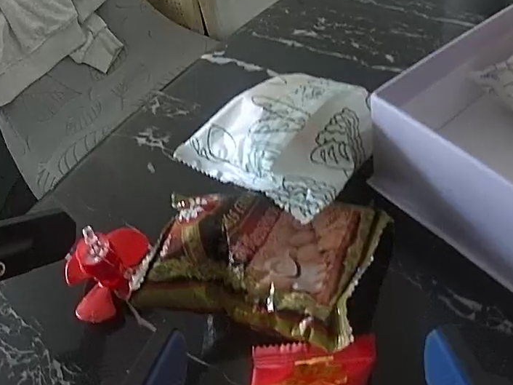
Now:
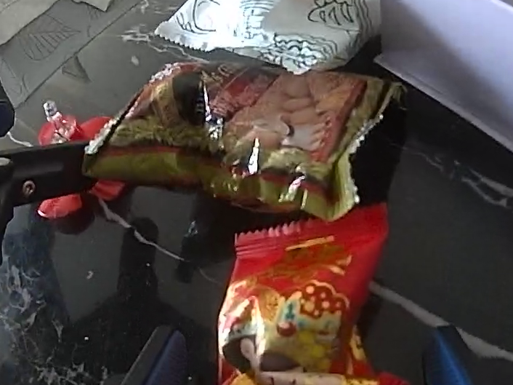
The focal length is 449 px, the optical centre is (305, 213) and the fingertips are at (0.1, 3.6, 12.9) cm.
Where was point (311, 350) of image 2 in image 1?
out of view
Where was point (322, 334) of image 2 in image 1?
out of view
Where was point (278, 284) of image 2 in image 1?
out of view
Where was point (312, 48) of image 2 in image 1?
[315, 195]
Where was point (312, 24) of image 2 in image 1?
[314, 165]
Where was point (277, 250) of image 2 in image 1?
[288, 364]
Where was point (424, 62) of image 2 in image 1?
[410, 191]
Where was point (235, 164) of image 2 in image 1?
[255, 302]
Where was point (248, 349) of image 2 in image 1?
out of view
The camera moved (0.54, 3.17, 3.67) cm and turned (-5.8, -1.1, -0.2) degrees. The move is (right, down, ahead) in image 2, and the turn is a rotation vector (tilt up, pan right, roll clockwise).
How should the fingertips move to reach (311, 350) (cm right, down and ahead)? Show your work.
Match in image 1: out of view, so can't triangulate
Estimated depth ~ 11.1 cm
Right of the camera = (x - centre x) * depth / focal length = (311 - 305) * 11.1 / 449 = 0.1 cm
Down from the camera = (y - centre y) * depth / focal length = (350 - 213) * 11.1 / 449 = 3.4 cm
Offset = (right, down, depth) - fingertips = (0.1, 3.4, 11.1) - (0.1, 3.6, 12.9) = (0.0, -0.2, -1.8) cm
Between the fingers? yes
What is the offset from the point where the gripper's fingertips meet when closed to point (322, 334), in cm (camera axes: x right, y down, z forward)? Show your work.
Match in image 1: out of view, so can't triangulate
Estimated depth ~ 11.3 cm
Right of the camera = (x - centre x) * depth / focal length = (322 - 305) * 11.3 / 449 = 0.4 cm
Down from the camera = (y - centre y) * depth / focal length = (334 - 213) * 11.3 / 449 = 3.0 cm
Offset = (right, down, depth) - fingertips = (0.4, 3.0, 11.3) - (0.1, 3.6, 12.9) = (0.3, -0.6, -1.6) cm
Between the fingers? yes
